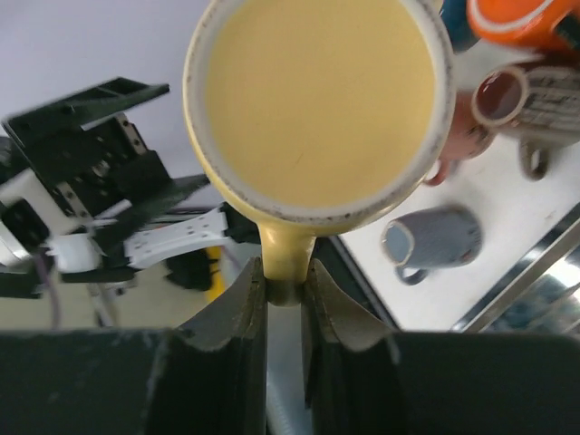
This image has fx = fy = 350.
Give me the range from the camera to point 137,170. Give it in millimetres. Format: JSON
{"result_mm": 341}
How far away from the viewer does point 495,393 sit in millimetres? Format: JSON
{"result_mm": 30}
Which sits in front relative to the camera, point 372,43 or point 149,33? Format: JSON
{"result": "point 372,43"}
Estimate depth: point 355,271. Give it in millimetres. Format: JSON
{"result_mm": 565}
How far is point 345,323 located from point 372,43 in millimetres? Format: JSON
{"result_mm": 62}
